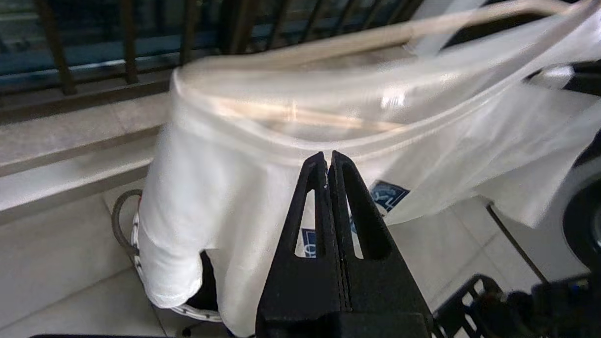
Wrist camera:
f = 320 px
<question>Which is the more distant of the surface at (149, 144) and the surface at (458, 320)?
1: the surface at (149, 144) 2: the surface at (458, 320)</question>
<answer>1</answer>
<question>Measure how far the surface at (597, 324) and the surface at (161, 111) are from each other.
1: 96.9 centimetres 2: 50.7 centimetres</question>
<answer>1</answer>
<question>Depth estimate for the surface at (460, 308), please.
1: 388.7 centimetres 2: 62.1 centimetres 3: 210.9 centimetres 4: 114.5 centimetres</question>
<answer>2</answer>
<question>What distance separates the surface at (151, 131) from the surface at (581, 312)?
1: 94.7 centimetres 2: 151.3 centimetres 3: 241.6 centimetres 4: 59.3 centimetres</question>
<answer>1</answer>
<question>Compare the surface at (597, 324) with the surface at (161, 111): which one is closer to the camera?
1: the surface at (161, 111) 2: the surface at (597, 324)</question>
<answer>2</answer>
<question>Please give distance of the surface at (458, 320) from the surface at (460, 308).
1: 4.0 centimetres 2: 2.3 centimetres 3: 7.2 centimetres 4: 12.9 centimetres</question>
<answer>2</answer>
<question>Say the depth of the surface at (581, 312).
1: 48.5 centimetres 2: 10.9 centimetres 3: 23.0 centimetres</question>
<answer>1</answer>
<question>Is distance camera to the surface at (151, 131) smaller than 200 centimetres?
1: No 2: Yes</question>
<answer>2</answer>
